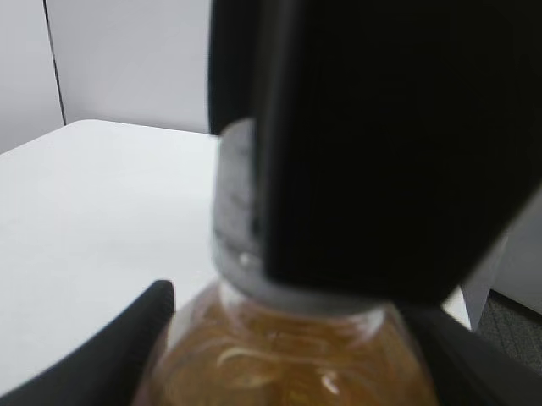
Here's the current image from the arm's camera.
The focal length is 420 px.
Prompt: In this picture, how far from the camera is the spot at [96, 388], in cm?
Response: 7.1 cm.

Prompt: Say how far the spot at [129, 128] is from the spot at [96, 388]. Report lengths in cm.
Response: 62.3 cm.

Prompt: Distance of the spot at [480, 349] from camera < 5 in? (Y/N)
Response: Y.

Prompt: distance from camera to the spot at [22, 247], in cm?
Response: 36.0 cm.

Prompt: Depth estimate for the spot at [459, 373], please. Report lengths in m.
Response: 0.076 m.

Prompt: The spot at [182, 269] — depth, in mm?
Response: 344 mm.

